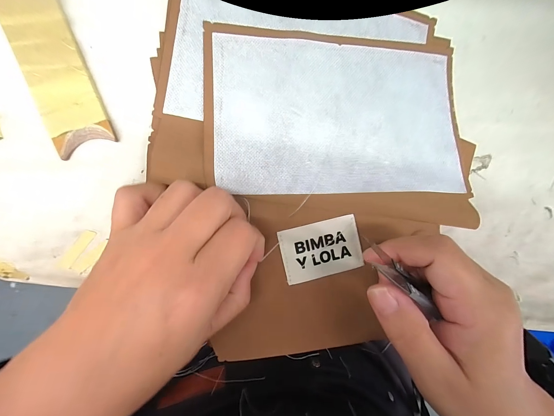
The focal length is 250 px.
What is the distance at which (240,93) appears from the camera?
0.170 metres

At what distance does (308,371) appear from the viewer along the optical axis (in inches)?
9.53

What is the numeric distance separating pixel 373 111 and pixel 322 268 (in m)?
0.117

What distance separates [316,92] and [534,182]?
0.673 ft

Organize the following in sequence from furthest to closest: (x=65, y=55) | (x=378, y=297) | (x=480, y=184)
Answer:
(x=480, y=184)
(x=65, y=55)
(x=378, y=297)

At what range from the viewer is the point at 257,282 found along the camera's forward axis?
178mm

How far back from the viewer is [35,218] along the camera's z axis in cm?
15.5

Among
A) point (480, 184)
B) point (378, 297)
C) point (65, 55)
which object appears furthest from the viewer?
point (480, 184)

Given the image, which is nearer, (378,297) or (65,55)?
(378,297)

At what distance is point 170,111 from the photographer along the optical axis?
0.537 feet

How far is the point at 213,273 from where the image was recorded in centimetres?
12.3

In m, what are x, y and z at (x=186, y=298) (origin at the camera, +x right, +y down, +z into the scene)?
(-0.041, 0.041, 0.114)

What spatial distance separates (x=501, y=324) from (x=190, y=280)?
0.147 metres

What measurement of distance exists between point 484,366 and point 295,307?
107 mm

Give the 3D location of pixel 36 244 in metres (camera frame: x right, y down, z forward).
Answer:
(-0.146, 0.022, 0.154)

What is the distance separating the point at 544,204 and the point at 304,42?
23.9 cm

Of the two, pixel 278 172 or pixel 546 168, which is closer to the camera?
pixel 278 172

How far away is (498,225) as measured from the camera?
0.207 meters

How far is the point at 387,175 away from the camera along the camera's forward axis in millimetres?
171

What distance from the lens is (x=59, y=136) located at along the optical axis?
15.5 cm

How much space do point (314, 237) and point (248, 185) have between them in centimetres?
5.9

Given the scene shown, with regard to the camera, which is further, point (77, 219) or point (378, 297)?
point (77, 219)

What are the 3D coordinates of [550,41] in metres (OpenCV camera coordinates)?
(0.241, -0.146, 0.223)
